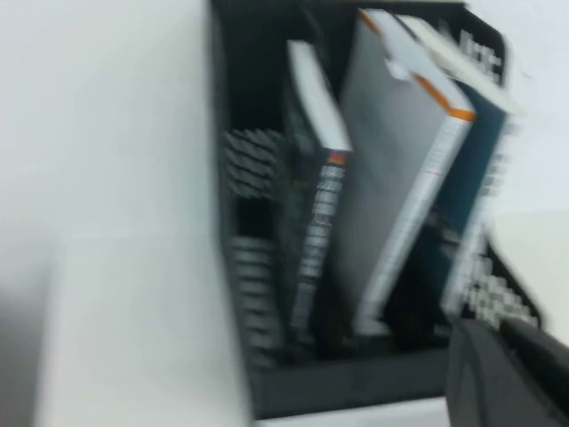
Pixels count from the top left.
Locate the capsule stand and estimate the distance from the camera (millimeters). No capsule stand in view, so I can't say.
Using depth, how far is the point at 446,152 from the point at 95,86 in millimeters? approx. 323 mm
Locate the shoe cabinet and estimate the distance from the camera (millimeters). I can't spot any shoe cabinet.
200 mm: is the book stand at 356,383 farther than that from the camera? (yes/no) yes
